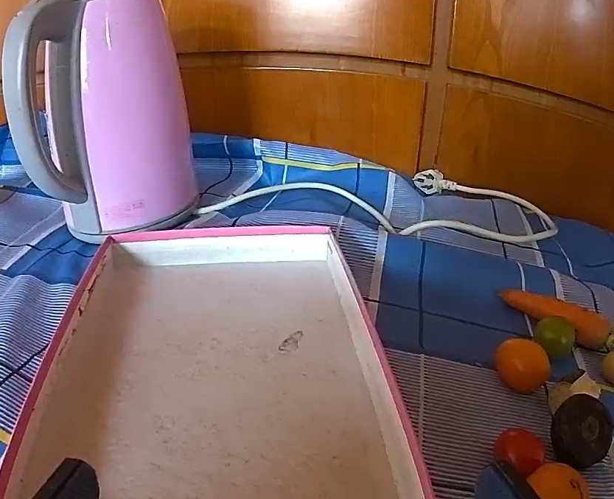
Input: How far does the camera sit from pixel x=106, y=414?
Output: Pixel x=106, y=414 has a depth from the camera of 22.2cm.
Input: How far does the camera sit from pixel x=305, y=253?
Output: Pixel x=305, y=253 has a depth from the camera of 37.5cm.
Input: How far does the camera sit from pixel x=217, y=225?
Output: Pixel x=217, y=225 has a depth from the camera of 42.7cm.
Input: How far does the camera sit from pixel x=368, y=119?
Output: Pixel x=368, y=119 has a depth from the camera of 55.3cm.
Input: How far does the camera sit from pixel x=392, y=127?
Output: Pixel x=392, y=127 has a depth from the camera of 55.2cm.
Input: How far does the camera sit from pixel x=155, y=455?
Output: Pixel x=155, y=455 has a depth from the camera of 20.2cm.
